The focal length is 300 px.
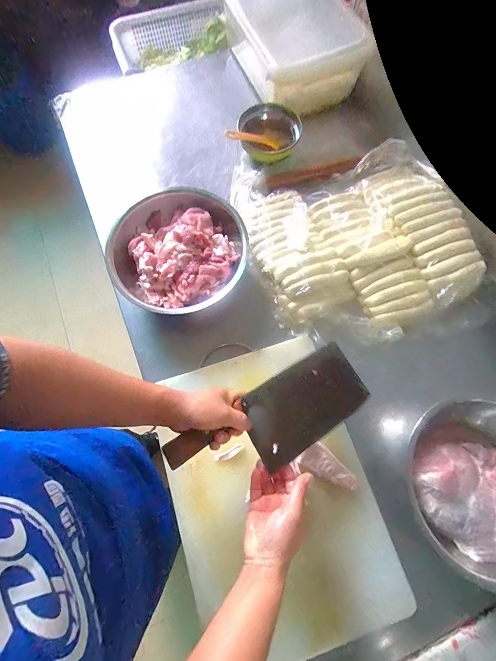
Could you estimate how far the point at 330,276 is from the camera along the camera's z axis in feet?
1.88

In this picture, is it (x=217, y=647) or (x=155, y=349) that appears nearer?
(x=217, y=647)

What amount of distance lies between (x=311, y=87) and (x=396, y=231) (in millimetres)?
390

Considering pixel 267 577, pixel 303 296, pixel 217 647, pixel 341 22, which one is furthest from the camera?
pixel 341 22

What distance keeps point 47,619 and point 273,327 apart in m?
0.48

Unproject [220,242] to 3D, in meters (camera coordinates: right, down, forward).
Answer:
(-0.055, -0.173, 0.567)

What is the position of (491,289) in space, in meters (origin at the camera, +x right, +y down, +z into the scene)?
(0.492, -0.085, 0.610)

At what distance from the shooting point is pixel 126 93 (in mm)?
822

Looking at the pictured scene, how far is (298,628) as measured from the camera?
48.0cm

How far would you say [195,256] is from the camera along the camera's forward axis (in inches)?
21.27

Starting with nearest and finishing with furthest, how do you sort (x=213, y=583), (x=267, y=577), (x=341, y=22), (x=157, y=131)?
1. (x=267, y=577)
2. (x=213, y=583)
3. (x=341, y=22)
4. (x=157, y=131)

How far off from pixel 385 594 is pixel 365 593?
2.8 cm

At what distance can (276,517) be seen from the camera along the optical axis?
1.230 feet

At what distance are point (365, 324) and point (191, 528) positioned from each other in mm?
458

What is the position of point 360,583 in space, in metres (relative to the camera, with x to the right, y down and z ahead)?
(0.175, 0.393, 0.489)

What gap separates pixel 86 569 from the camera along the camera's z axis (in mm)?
224

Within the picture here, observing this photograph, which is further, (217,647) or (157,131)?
(157,131)

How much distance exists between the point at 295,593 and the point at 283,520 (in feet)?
0.81

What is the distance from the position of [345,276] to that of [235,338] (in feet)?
0.82

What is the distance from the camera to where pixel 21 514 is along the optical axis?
180 millimetres

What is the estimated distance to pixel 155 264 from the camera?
1.748 ft

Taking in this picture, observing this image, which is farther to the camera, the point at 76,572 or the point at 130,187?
the point at 130,187

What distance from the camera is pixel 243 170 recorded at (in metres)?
0.66
